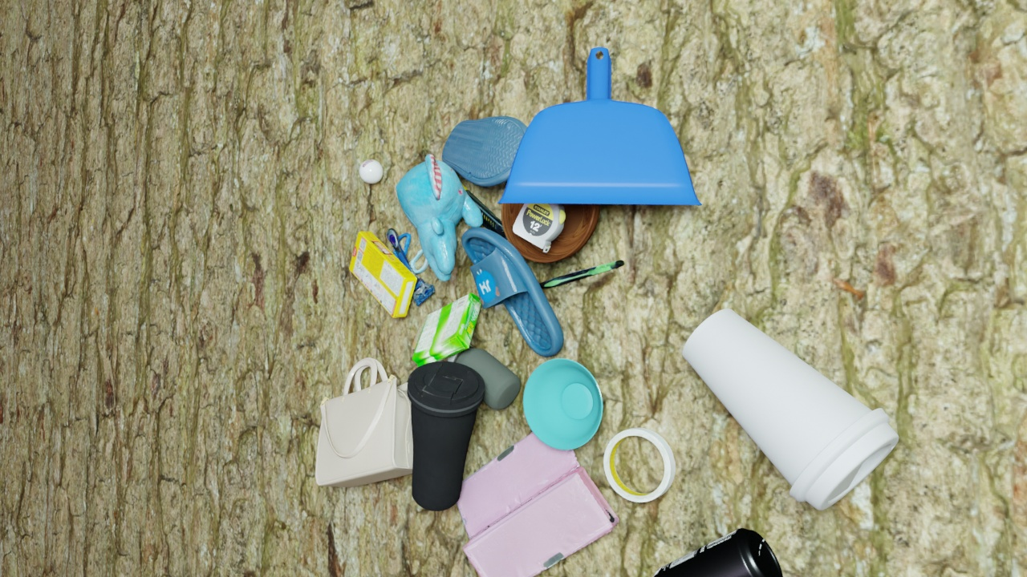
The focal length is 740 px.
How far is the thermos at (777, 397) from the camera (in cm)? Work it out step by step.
Edge pixels: (704, 319), (864, 478)
Actual span across the view ≈ 25.2 cm
Span in pixels = √((864 - 704)² + (478 - 319)²) = 226 px
Depth = focal length · actual span / span in pixels = 740 · 25.2 / 226 = 82.5 cm
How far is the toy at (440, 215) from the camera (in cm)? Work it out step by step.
Edge pixels: (403, 176), (450, 277)
Actual span across the view ≈ 16.4 cm
Span in pixels = √((450 - 403)² + (277 - 176)²) = 111 px
Depth = focal length · actual span / span in pixels = 740 · 16.4 / 111 = 109.3 cm
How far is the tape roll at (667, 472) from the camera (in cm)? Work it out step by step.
Edge pixels: (639, 428), (639, 503)
Actual span across the view ≈ 9.8 cm
Span in pixels = 503 - 428 = 75 px
Depth = focal length · actual span / span in pixels = 740 · 9.8 / 75 = 96.7 cm
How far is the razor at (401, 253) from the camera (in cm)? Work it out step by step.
Edge pixels: (391, 228), (422, 303)
Actual span across the view ≈ 13.0 cm
Span in pixels = √((422 - 391)² + (303 - 228)²) = 81 px
Depth = focal length · actual span / span in pixels = 740 · 13.0 / 81 = 118.8 cm
